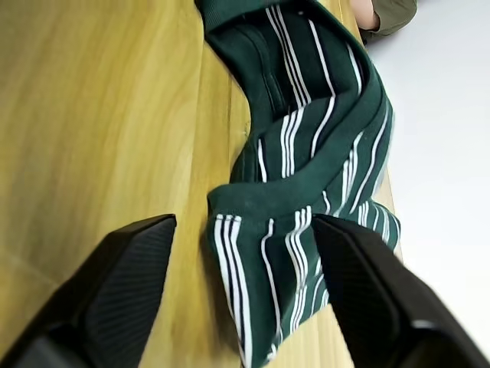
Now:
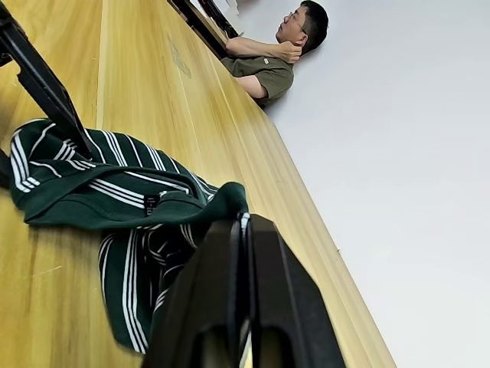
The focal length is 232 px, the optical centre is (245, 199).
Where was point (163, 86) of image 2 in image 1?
out of view
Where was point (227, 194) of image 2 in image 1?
moved
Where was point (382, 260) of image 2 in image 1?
[452, 248]
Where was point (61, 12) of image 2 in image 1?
out of view
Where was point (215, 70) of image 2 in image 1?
out of view
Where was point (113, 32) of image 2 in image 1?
out of view
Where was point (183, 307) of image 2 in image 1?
on the gripper
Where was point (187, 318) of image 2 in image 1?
on the gripper
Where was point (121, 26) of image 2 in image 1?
out of view
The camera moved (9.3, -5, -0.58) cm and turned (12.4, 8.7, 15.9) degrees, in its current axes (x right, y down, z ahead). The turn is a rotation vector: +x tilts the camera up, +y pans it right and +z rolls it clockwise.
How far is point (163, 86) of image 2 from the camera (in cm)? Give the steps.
In image 1: out of view, so can't triangulate
Depth ~ 40.4 cm
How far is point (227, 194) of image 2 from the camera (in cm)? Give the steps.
In image 1: it moved, so can't triangulate
Depth ~ 9.8 cm
